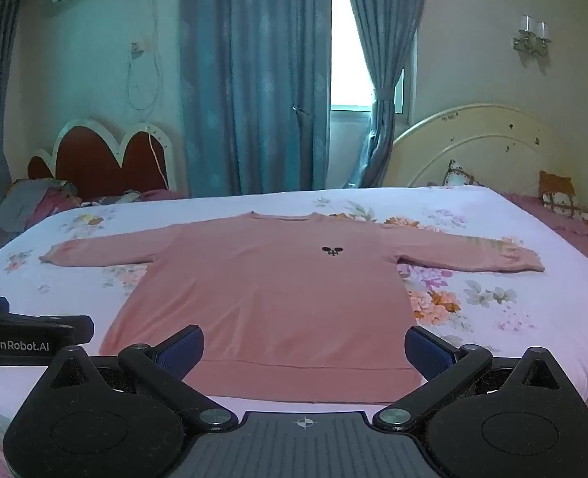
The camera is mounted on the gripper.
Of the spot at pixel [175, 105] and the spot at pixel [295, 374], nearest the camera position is the spot at pixel [295, 374].
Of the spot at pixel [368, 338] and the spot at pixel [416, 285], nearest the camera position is the spot at pixel [368, 338].
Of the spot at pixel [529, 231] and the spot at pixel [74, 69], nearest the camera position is the spot at pixel [529, 231].
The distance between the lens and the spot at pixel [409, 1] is 1254 mm.
